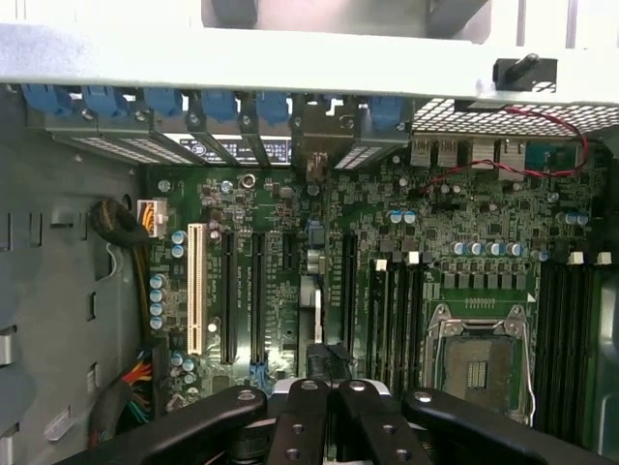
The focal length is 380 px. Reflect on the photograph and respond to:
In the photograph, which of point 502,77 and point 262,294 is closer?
point 502,77

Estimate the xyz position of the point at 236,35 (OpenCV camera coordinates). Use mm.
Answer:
(-20, -57, 106)

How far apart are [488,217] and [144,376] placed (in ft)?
0.822

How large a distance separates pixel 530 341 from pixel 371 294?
12.3 centimetres

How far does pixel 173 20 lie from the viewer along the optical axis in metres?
0.268

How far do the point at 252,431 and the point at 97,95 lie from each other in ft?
0.398

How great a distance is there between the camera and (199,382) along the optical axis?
26.3 cm

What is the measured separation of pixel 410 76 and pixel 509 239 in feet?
0.658

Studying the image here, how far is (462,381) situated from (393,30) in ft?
0.843

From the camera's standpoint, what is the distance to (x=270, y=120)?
0.472ft

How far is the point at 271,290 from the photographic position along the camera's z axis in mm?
263

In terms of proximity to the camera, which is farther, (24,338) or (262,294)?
(262,294)

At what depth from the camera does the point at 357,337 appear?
10.50 inches

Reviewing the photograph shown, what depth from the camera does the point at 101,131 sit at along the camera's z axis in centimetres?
14.7

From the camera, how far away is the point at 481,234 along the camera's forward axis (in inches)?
10.53

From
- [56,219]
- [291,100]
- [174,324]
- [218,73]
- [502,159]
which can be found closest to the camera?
[218,73]

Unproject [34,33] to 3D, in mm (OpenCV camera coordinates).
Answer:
(-75, -56, 103)

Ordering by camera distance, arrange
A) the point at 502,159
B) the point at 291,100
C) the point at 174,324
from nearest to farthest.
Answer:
the point at 291,100 < the point at 502,159 < the point at 174,324

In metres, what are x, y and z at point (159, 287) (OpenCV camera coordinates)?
(-0.099, 0.033, 0.252)

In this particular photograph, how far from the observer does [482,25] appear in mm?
276

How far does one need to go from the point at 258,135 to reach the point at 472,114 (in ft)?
0.349

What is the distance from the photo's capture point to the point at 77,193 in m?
0.184

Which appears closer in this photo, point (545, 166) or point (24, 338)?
point (24, 338)
